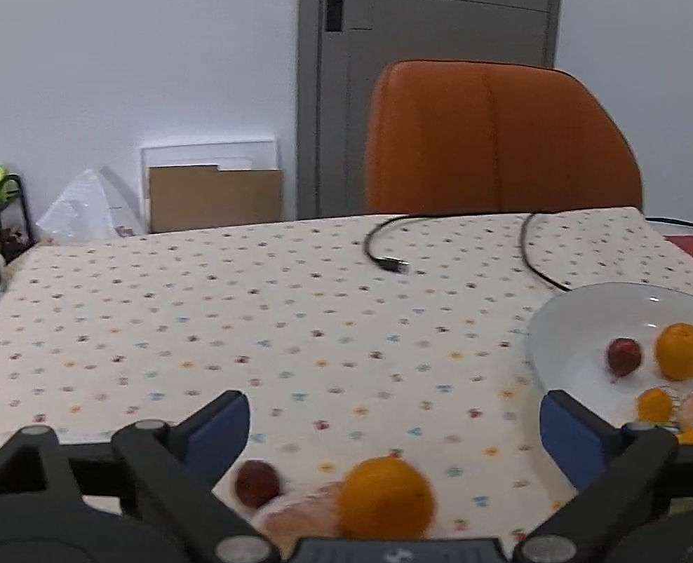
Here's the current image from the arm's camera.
Question: Is the camera more than 10 cm away from pixel column 200, row 521? (Y/N)
Answer: N

Question: Please estimate how far pixel column 200, row 521 lies from pixel column 428, row 23. (Unit: centimeters) Tell me briefly.
Answer: Between pixel column 200, row 521 and pixel column 428, row 23, the distance is 173.7 cm.

Question: From this vantage point, how far off is pixel column 318, row 165? (Unit: centimeters) Tell me briefly.
Answer: In camera coordinates, pixel column 318, row 165 has a depth of 172.7 cm.

Question: Where along the depth axis is pixel column 316, row 159, counting from the camera? (Unit: centimeters) Tell me briefly.
Answer: The estimated depth of pixel column 316, row 159 from the camera is 171.2 cm.

Question: Estimate the true distance between pixel column 318, row 165 and pixel column 569, row 266. (Unit: centimeters) Tell me briefly.
Answer: The distance from pixel column 318, row 165 to pixel column 569, row 266 is 135.5 cm.

Question: distance pixel column 585, row 518 and pixel column 614, row 211
(Unit: centimeters) Tell me briefly.
Answer: Between pixel column 585, row 518 and pixel column 614, row 211, the distance is 60.5 cm.

